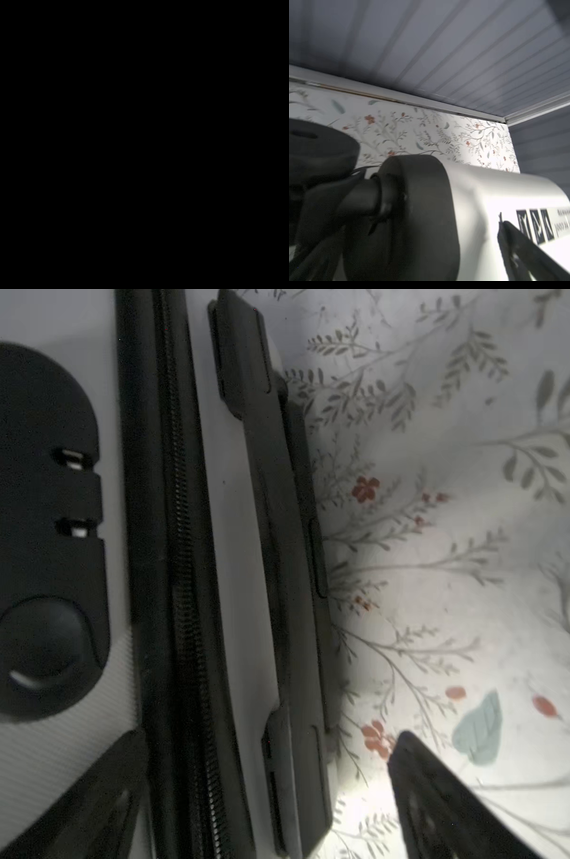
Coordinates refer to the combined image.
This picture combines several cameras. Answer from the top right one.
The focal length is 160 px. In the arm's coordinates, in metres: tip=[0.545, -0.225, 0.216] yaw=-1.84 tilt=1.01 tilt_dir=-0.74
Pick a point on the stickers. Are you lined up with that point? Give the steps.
Stickers: pixel (535, 226)
Going straight down, the gripper lands at: (343, 219)
Error right in the image ≈ 0.092 m
Error up in the image ≈ 0.000 m
Image right, in the arm's axes = (cos(yaw), sin(yaw)) = (cos(-1.84), sin(-1.84)) = (-0.266, -0.964)
Image up, in the arm's axes = (-sin(yaw), cos(yaw)) = (0.964, -0.266)
Move = error right × image right + error up × image up = 0.092 × (-0.266, -0.964) + 0.000 × (0.964, -0.266) = (-0.024, -0.089) m
Goal = tip + move = (0.545, -0.225) + (-0.024, -0.089) = (0.521, -0.314) m
Distance to move = √((-0.024)² + (-0.089)²) = 0.092 m
Lined up (within 0.02 m)? 0.092 ≥ 0.02, so no
